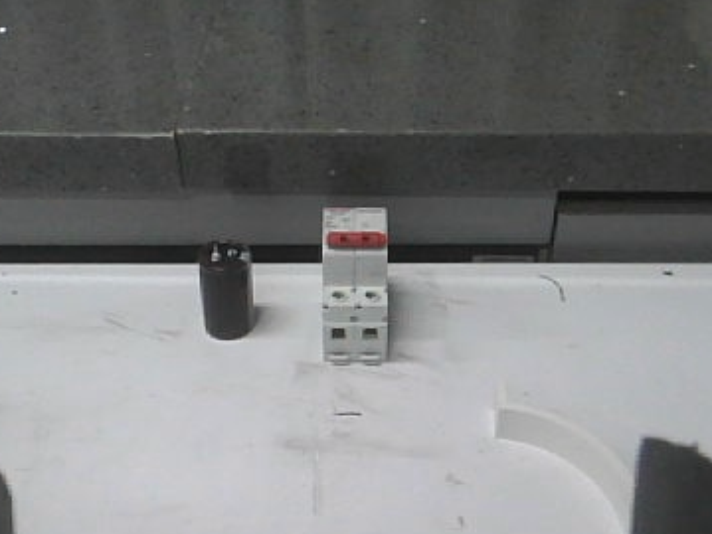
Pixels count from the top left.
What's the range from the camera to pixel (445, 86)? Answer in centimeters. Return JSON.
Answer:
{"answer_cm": 60.1}
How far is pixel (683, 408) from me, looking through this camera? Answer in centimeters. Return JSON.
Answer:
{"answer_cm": 51.3}
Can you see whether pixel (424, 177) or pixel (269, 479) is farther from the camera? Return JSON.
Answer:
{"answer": "pixel (424, 177)"}
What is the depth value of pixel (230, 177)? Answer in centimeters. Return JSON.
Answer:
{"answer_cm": 57.2}
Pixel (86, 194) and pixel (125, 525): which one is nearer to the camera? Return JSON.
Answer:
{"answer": "pixel (125, 525)"}
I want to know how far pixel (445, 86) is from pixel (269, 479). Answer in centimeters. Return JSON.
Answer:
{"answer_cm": 26.8}
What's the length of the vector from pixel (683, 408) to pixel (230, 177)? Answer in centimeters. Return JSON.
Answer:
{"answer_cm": 28.0}
